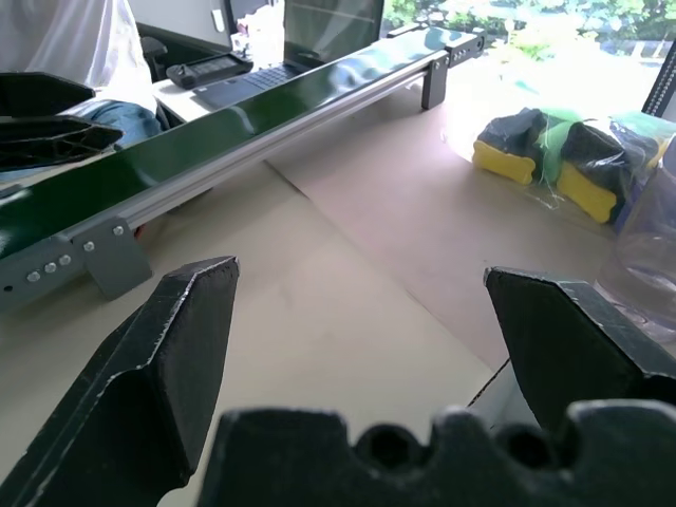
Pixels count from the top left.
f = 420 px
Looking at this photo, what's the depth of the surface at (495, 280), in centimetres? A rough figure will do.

10cm

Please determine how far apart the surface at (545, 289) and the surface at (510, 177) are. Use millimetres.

388mm

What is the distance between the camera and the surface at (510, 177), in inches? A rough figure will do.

17in

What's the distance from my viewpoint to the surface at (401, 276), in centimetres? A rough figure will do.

33cm

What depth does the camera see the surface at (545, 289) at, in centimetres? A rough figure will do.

8cm

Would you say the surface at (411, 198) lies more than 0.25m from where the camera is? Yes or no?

yes

